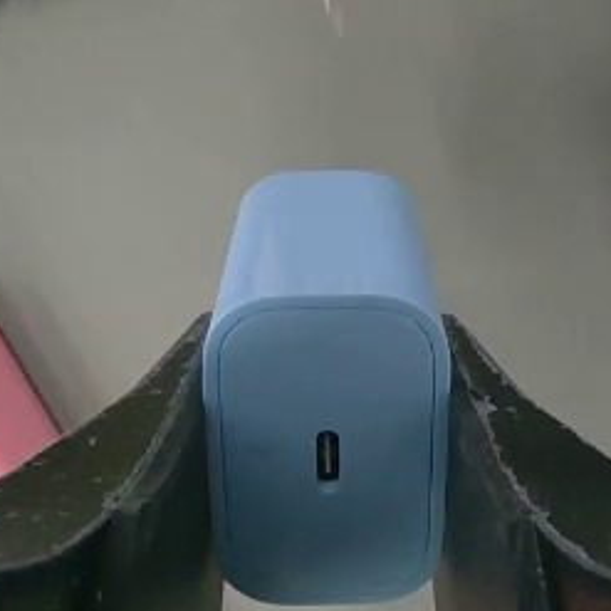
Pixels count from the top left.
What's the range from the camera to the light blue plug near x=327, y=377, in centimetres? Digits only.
10.8

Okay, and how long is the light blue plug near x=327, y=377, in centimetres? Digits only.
5.8

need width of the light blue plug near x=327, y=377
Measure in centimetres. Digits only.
2.8

